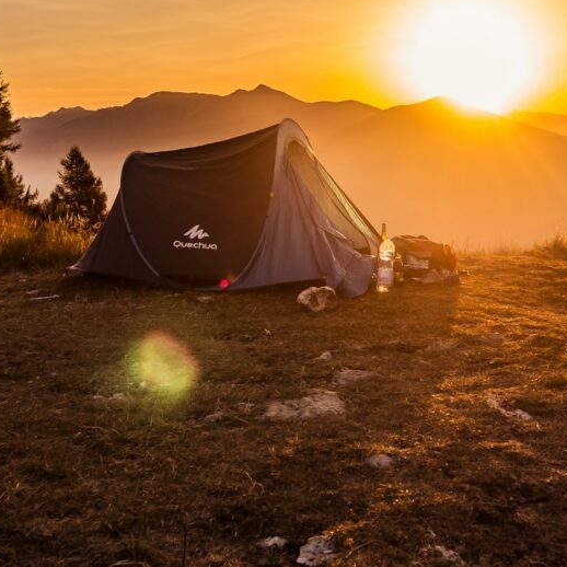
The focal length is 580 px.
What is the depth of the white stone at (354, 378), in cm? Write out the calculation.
Edge pixels: (333, 377), (372, 376)
Physical size ~ 33.8 cm
Size in the image = sqrt((372 - 333)**2 + (377 - 376)**2) = 39 px
Depth = focal length * physical size / size in the image = 580 * 33.8 / 39 = 502.7 cm
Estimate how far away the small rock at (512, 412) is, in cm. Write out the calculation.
Edge pixels: (486, 398), (530, 420)
Physical size ~ 37.4 cm
Size in the image = sqrt((530 - 486)**2 + (420 - 398)**2) = 49 px
Depth = focal length * physical size / size in the image = 580 * 37.4 / 49 = 442.7 cm
